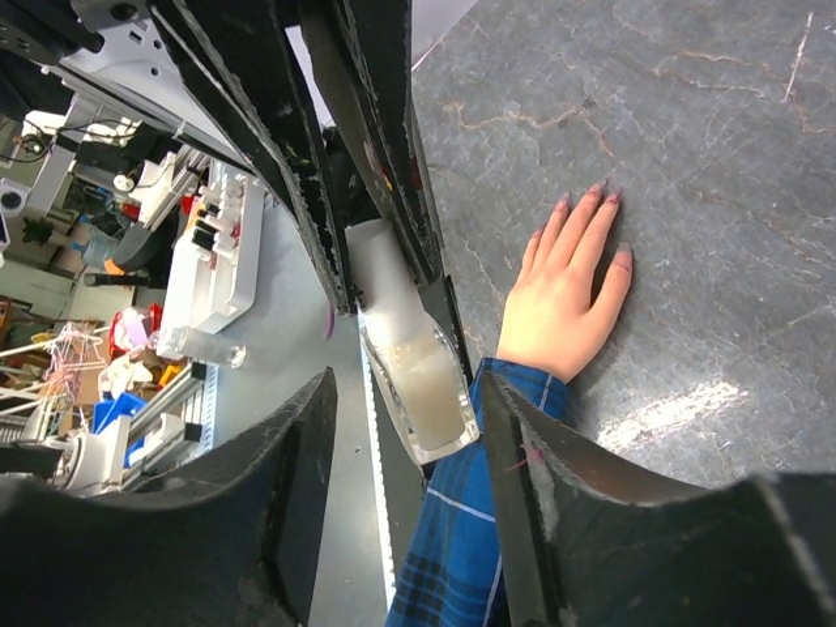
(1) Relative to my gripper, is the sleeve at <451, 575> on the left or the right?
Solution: Right
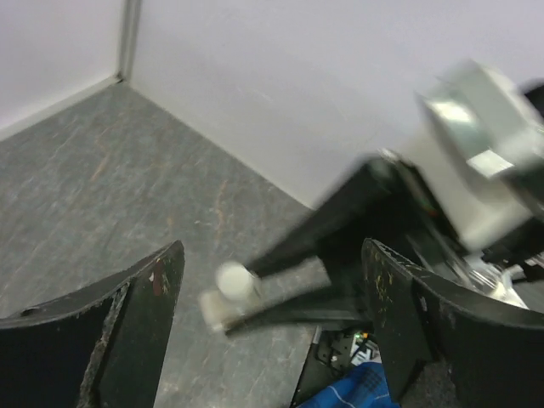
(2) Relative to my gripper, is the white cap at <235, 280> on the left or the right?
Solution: Left
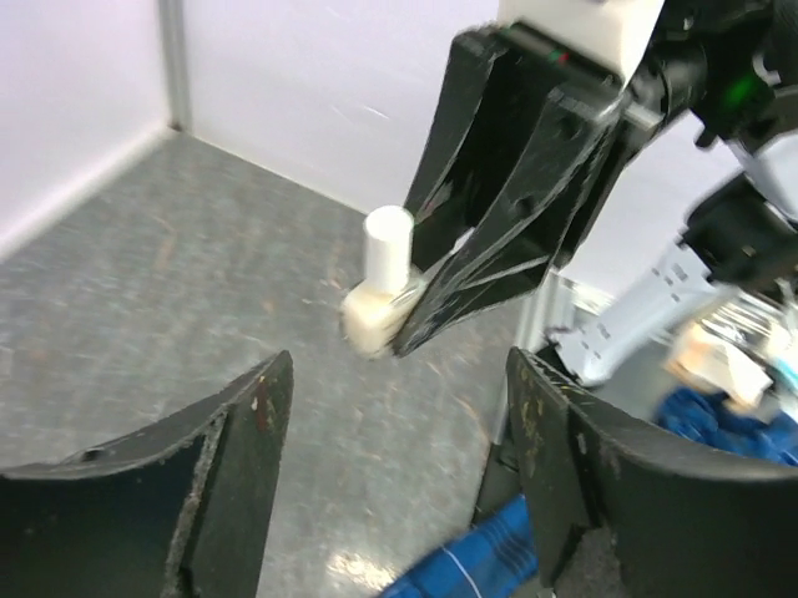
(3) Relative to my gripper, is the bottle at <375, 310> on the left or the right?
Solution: Left
